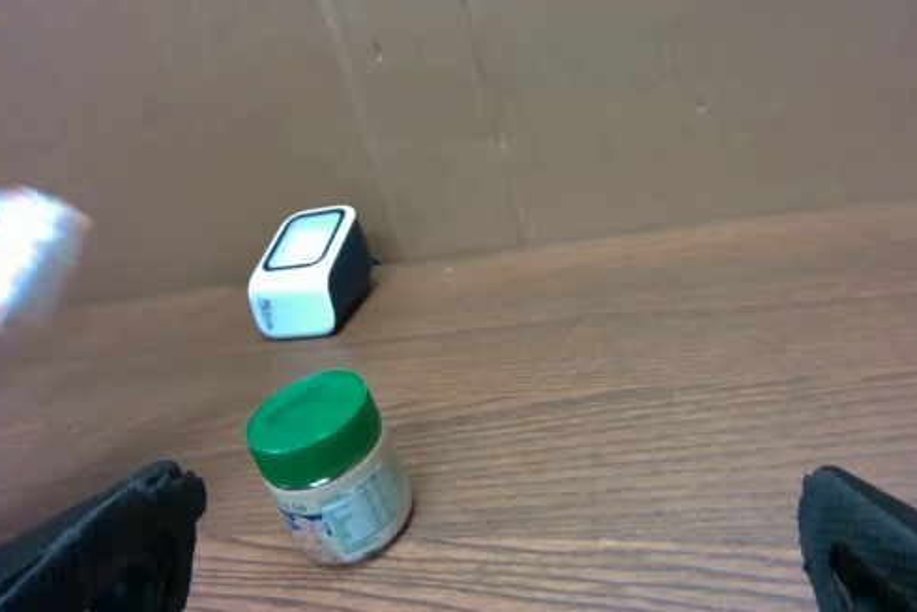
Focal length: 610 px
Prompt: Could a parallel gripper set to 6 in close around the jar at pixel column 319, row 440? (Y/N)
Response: Y

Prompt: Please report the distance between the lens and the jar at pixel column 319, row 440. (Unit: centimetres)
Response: 29.1 cm

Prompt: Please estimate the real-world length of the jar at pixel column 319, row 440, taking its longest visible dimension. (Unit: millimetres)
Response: 99 mm

